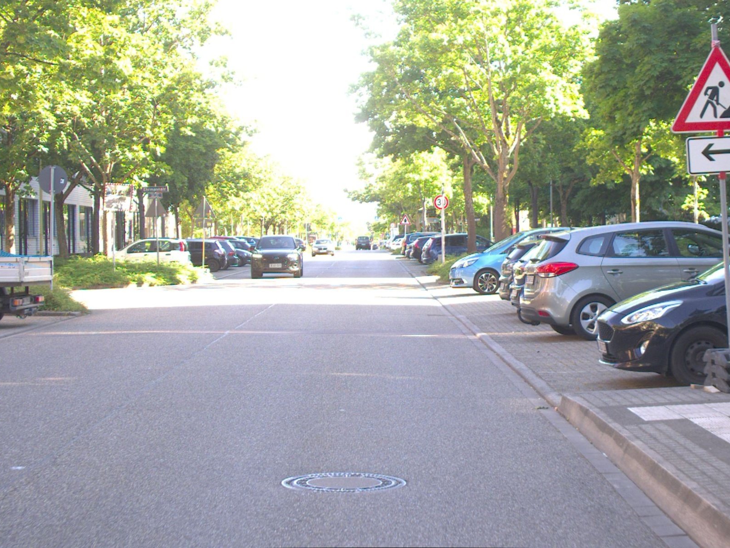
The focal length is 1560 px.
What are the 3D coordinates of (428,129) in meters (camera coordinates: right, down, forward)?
(2.58, -5.78, 63.23)

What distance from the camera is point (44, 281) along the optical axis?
27069 mm

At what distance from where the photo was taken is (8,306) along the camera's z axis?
2726cm

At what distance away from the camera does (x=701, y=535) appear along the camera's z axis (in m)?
8.07

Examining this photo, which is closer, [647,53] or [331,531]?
[331,531]

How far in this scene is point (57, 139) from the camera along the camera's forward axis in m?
57.6

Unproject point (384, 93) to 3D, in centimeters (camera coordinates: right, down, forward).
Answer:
(67, -604, 5276)

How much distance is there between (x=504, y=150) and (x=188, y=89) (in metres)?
14.9

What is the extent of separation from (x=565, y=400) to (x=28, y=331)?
1352 cm

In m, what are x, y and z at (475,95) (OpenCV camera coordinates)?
(4.24, -6.82, 60.04)

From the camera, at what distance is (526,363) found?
18.3m

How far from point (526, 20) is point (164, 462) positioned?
140 ft

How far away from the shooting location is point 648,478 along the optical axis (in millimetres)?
9728

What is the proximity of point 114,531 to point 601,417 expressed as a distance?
5.08 metres

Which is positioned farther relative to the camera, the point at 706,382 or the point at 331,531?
the point at 706,382

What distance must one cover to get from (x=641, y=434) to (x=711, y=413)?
121cm

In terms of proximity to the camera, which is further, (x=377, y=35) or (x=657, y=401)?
(x=377, y=35)

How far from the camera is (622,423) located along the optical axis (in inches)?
452

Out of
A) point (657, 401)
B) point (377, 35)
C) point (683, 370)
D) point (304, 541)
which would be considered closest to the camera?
point (304, 541)

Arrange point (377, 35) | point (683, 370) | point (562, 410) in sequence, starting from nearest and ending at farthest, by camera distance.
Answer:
point (562, 410) < point (683, 370) < point (377, 35)

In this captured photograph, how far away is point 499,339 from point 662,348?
8.19 meters

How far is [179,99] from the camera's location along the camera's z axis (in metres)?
51.3

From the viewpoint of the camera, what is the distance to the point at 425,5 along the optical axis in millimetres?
51822
